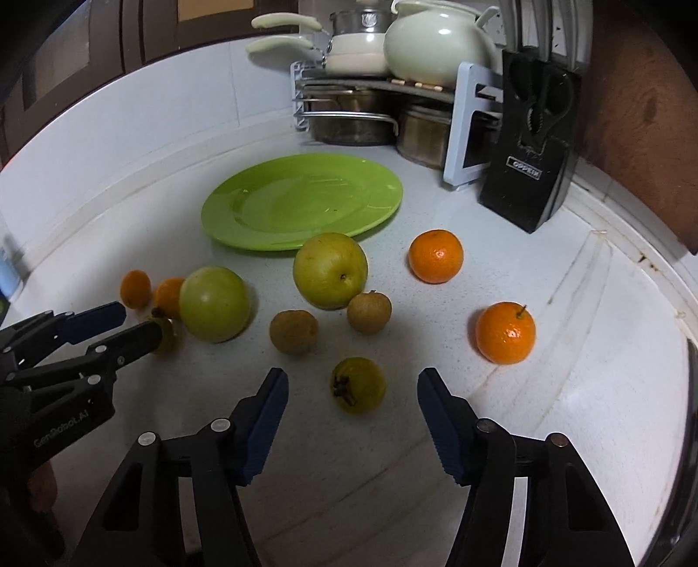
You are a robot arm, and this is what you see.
The depth of the spot at pixel (194, 333) is 6 inches.
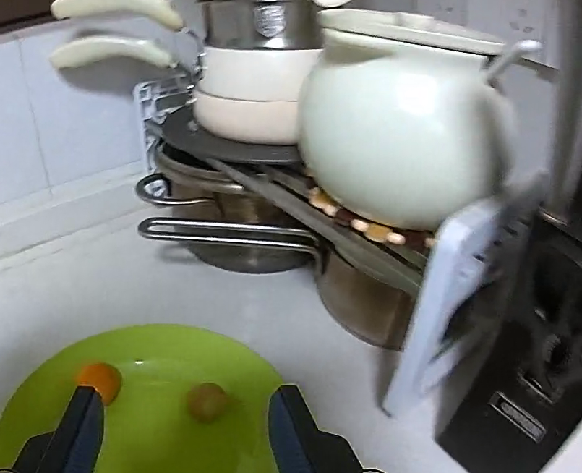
The depth of the spot at pixel (423, 233) is 11 inches.
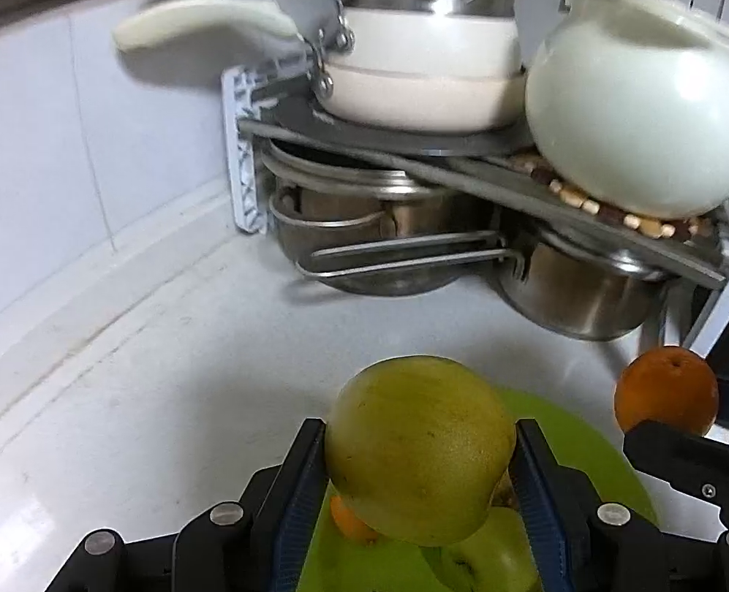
The depth of the spot at pixel (586, 151) is 9 inches.
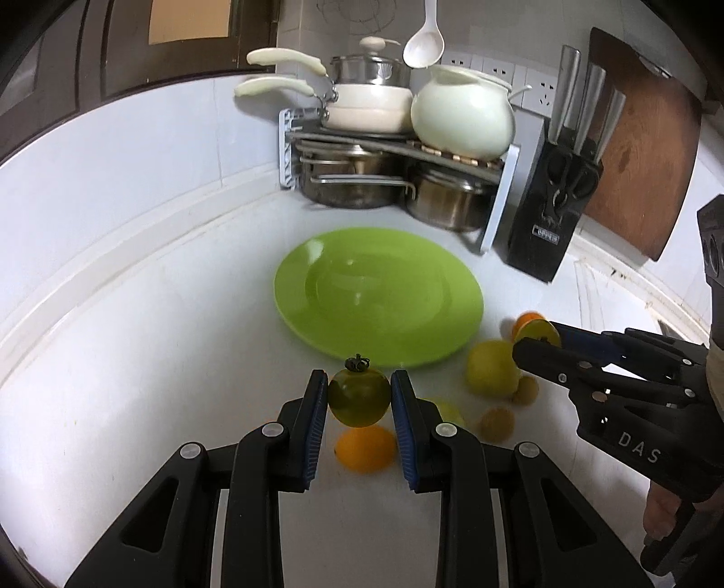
The depth of the spot at pixel (565, 226) is 12 inches.
